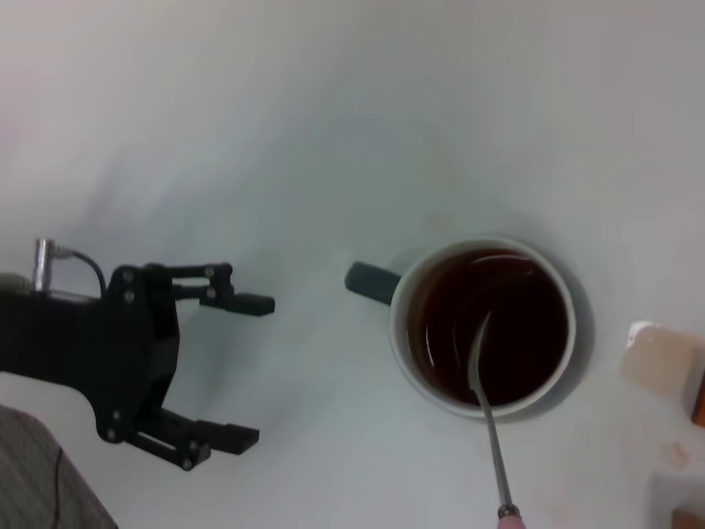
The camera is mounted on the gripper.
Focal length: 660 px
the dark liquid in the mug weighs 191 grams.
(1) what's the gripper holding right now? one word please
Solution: nothing
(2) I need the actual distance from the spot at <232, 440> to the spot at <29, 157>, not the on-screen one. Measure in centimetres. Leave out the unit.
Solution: 31.2
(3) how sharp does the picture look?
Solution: it looks a bit soft and hazy rather than crisp.
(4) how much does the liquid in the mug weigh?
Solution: it weighs 191 grams.
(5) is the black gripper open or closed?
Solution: the gripper is open.
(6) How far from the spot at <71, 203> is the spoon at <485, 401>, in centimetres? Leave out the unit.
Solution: 31.7
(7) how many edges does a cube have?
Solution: a cube has 12 edges.
